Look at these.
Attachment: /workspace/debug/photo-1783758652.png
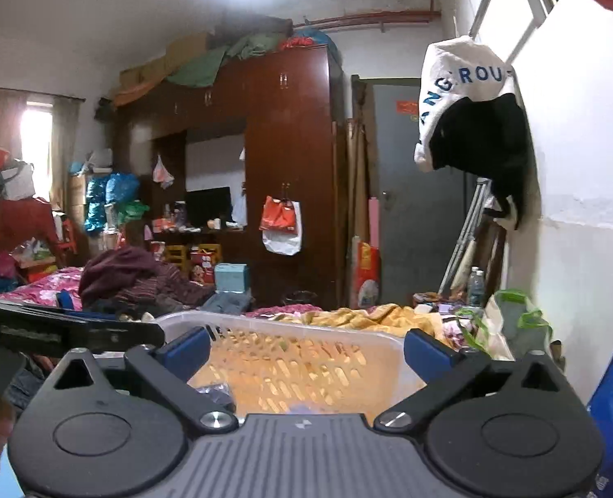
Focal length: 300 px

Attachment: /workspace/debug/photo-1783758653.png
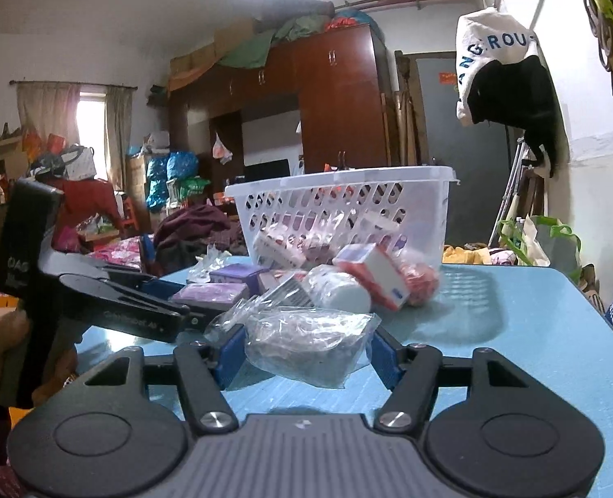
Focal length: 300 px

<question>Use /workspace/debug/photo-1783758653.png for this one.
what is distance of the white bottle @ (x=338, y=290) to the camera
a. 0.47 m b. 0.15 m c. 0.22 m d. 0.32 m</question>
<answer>c.</answer>
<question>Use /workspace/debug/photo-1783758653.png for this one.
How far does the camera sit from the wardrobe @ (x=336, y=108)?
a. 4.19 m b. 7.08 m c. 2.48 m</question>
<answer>c.</answer>
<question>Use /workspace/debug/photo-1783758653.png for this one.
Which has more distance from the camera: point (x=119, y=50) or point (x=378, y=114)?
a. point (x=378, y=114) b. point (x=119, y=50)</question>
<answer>b.</answer>
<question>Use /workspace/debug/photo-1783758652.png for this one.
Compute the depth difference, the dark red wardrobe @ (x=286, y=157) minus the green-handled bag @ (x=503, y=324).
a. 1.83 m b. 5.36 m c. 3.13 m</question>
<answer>a.</answer>
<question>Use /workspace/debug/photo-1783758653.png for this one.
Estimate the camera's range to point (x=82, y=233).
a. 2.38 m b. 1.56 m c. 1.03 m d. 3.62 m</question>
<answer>a.</answer>
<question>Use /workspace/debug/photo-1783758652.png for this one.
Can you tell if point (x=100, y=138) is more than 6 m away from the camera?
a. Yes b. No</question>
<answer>b.</answer>
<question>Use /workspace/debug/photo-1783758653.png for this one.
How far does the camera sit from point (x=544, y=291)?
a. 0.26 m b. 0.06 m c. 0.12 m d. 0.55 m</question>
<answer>a.</answer>
